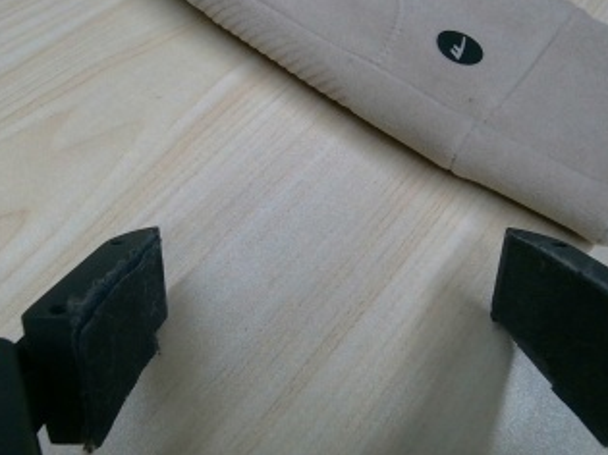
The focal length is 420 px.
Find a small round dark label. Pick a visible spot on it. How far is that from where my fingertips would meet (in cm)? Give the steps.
Where the fingertips would meet: pixel (329, 253), depth ≈ 11.4 cm
Small round dark label: pixel (460, 47), depth ≈ 12.9 cm
Ahead = object depth - fingertip depth = 12.9 - 11.4 = 1.5 cm
Right of the fingertips ≈ 4.2 cm
Down from the fingertips ≈ -6.3 cm
Straight-line distance = sqrt(ahead^2 + right^2 + down^2) = sqrt(1.5^2 + 4.2^2 + (-6.3)^2) = 7.7 cm
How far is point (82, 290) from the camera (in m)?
0.066
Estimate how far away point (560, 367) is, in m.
0.074
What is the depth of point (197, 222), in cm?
11.7
